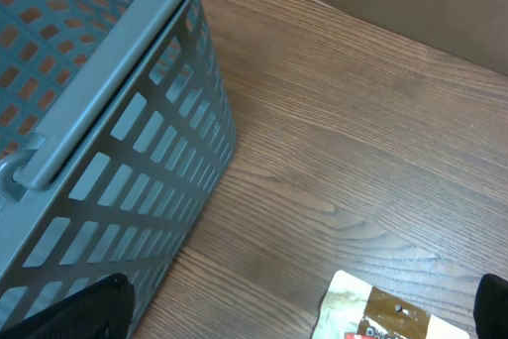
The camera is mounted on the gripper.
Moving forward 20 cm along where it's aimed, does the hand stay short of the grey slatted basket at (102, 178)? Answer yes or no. no
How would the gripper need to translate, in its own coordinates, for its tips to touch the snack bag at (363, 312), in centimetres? 6.9 cm to the right, 21.2 cm down and 17.9 cm forward to get there.
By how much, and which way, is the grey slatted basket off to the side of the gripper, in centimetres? Approximately 10.6 cm to the left.
